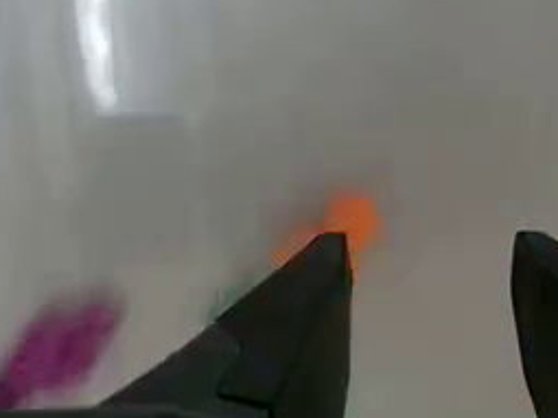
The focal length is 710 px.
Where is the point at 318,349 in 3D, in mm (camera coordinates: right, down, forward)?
(5, 15, 78)

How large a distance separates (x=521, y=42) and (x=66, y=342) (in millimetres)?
118

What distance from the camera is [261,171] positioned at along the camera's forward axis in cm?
15.4

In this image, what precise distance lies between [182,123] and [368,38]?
44mm

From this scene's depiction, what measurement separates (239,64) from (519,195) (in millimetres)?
69

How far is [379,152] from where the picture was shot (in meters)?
0.154

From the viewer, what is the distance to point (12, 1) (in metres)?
0.148

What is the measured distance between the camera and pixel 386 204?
0.155 metres

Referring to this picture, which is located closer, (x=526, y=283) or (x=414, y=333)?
(x=526, y=283)

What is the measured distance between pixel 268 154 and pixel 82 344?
0.055 meters

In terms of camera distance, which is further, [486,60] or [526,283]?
[486,60]

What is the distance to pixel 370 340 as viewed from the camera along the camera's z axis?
0.522 feet

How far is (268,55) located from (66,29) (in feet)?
0.136

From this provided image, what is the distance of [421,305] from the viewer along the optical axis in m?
0.158

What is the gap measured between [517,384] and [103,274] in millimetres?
95

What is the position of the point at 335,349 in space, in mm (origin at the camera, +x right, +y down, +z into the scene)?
(7, 17, 90)

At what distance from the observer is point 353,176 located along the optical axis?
154 millimetres

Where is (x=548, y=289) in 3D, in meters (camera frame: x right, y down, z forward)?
(0.034, 0.010, 0.087)

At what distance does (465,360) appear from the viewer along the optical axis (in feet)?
0.526

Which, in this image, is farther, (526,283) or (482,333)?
(482,333)

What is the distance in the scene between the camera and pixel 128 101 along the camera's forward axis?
0.151 metres
